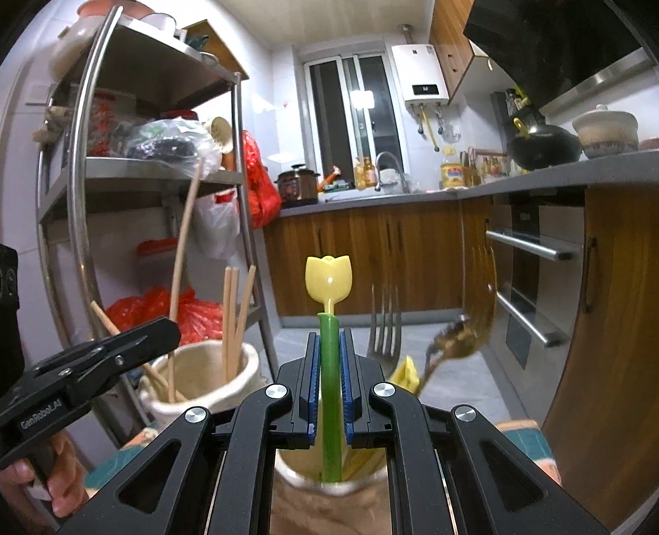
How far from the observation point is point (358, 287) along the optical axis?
1576 mm

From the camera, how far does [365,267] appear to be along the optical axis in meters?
1.540

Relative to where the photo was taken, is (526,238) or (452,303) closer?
(526,238)

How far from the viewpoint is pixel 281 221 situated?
5.249 ft

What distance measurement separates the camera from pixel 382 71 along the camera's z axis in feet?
6.047

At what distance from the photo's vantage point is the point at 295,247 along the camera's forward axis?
5.297 feet

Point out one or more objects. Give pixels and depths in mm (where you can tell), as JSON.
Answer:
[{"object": "chopstick holder", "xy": [203, 378], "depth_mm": 167}, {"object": "steel fork", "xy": [384, 318]}, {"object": "steel shelf rack", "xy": [87, 173]}, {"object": "gold utensil", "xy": [468, 331], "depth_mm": 114}]

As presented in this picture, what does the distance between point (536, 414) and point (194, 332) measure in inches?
36.64

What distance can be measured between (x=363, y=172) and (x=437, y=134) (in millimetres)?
679

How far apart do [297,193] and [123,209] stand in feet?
3.702

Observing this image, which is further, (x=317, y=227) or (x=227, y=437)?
(x=317, y=227)

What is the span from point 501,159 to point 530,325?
1.337 metres

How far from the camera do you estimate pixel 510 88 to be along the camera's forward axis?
102.7 cm

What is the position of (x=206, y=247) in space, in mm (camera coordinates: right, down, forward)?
(-506, -85, 998)

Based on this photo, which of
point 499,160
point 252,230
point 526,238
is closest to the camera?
point 526,238

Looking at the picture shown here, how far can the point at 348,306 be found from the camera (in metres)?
1.619

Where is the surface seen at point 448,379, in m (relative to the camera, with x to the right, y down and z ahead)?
(0.514, 0.483, 0.983)

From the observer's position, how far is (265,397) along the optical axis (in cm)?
7.5
